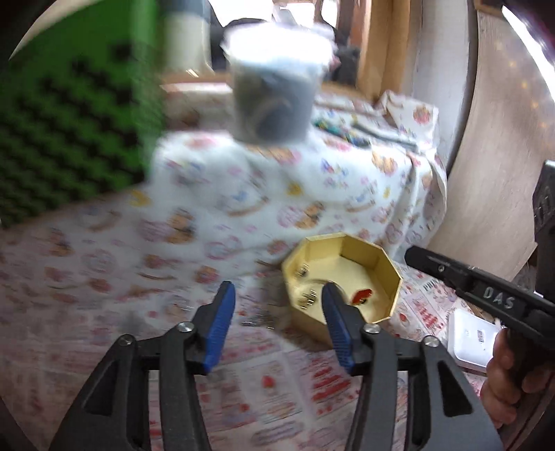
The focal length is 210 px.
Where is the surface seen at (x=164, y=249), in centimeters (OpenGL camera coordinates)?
(-10.5, -1.7, -18.1)

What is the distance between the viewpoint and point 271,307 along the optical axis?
220mm

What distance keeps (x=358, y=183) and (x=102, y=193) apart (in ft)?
0.745

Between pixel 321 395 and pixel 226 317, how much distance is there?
134 millimetres

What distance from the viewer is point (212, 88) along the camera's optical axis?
0.666 feet

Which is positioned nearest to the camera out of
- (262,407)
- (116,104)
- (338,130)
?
(116,104)

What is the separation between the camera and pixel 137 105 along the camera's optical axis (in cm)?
8.3

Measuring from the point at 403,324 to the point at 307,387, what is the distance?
140mm

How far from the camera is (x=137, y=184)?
114 mm

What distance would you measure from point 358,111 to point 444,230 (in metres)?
0.253

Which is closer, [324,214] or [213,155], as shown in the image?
[213,155]

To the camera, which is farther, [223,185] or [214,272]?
[214,272]

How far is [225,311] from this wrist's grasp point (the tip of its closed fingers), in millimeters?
42

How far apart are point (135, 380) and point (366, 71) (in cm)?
46.9

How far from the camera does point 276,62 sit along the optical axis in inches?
4.88

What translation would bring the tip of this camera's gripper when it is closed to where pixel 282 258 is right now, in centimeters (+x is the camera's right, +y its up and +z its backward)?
(0.9, 0.3, -12.4)

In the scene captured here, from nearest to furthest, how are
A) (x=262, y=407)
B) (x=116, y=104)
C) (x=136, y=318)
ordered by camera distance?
(x=116, y=104) → (x=262, y=407) → (x=136, y=318)

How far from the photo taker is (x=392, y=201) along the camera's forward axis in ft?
0.867

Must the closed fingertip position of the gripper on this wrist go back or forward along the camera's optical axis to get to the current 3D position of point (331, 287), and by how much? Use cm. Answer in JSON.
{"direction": "back", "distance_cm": 2.8}

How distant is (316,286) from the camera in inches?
9.43

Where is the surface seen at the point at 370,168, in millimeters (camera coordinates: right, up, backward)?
(101, 67, -203)

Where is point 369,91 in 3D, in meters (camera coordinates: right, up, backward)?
(0.176, 0.263, -0.306)

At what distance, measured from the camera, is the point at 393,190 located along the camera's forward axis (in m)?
0.249

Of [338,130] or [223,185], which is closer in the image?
[223,185]

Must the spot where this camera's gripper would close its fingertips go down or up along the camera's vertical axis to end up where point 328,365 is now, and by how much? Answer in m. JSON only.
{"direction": "down", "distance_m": 0.094}

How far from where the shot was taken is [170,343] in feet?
0.206

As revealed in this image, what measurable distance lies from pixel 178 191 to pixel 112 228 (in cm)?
7.1
